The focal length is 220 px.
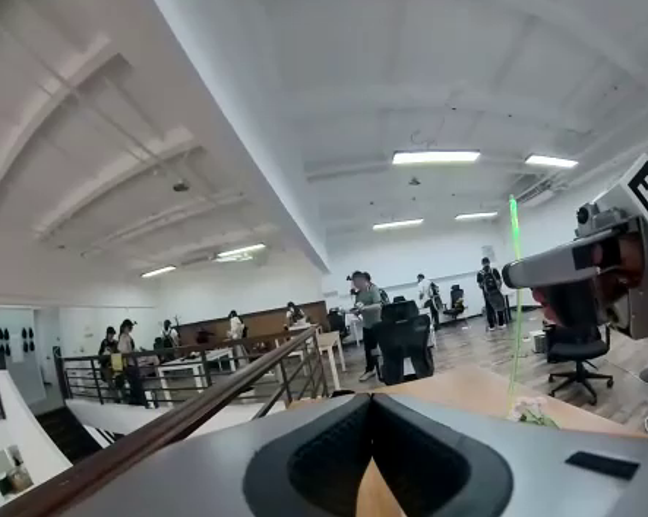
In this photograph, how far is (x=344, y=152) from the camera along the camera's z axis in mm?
3343

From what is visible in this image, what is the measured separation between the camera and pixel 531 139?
2653mm

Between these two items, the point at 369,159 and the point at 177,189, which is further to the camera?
the point at 369,159

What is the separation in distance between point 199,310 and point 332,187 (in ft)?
14.477

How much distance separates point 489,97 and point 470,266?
3892mm

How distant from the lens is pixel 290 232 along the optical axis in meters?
2.566

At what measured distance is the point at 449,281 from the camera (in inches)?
188.53

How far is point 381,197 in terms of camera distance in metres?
4.666

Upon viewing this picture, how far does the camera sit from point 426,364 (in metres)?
1.641

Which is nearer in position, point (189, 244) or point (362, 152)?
point (362, 152)

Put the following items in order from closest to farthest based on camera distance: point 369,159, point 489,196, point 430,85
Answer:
point 430,85, point 369,159, point 489,196

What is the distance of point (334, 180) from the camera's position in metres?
3.827

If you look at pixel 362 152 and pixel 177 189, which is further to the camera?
pixel 362 152

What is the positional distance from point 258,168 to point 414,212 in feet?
14.976

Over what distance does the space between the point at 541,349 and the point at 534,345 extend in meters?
0.128

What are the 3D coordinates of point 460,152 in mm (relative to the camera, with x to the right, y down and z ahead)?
(1602, -1375, 2291)

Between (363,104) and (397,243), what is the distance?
10.953 ft

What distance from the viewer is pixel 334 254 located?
17.478 feet

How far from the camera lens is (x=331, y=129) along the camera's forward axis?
2855mm

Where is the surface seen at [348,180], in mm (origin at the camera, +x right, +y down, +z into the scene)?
(415, -1424, 3929)

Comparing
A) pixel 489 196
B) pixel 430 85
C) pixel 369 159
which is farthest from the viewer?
pixel 489 196

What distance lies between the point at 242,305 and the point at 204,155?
3605 millimetres

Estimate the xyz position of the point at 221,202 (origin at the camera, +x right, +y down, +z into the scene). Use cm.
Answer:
(-173.8, -96.0, 370.7)
